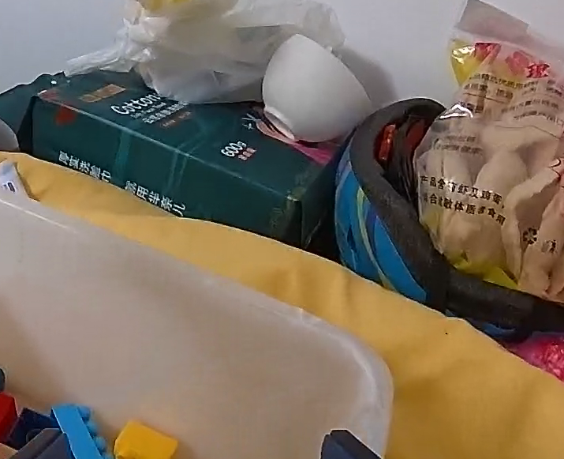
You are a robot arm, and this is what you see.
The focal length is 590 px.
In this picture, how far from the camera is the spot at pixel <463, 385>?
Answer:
around 0.301 m
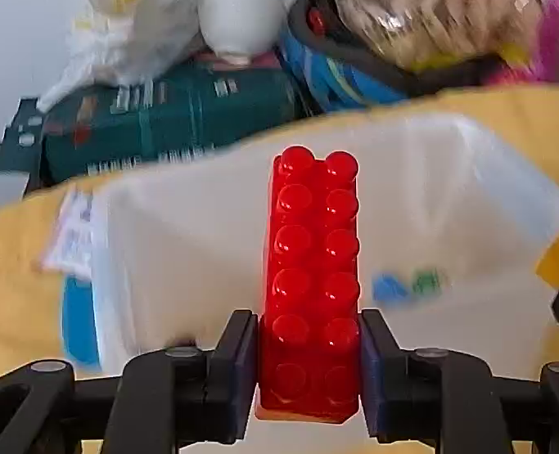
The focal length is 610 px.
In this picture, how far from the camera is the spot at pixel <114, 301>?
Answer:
around 0.301 m
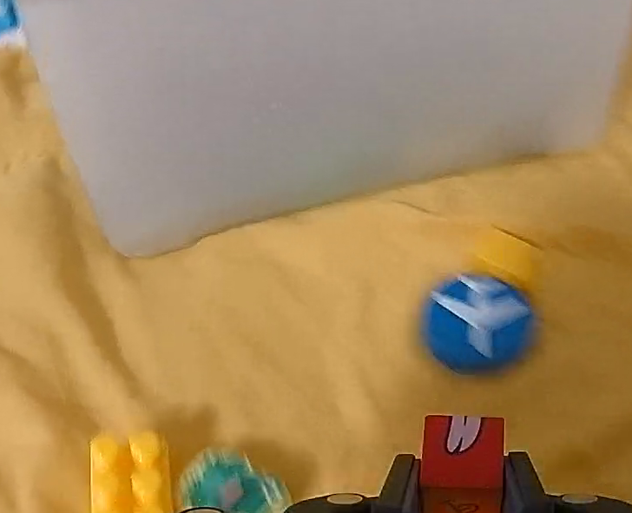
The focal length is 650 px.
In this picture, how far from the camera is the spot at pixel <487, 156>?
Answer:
around 0.271 m
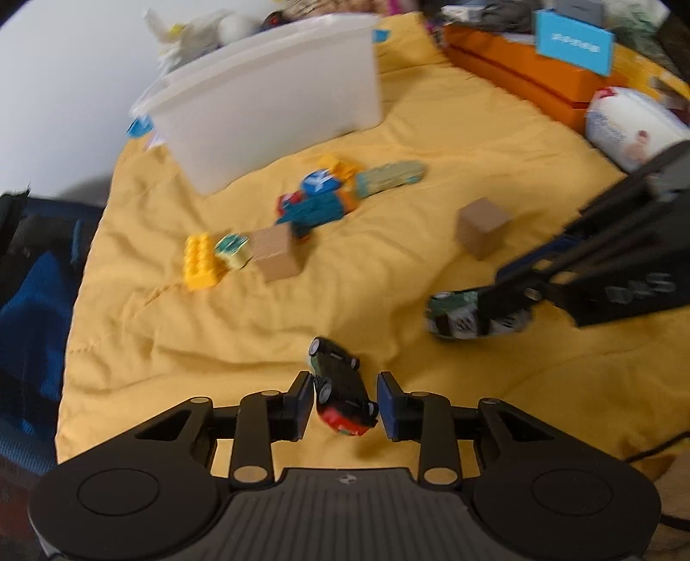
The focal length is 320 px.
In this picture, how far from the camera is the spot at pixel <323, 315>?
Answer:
around 0.209 m
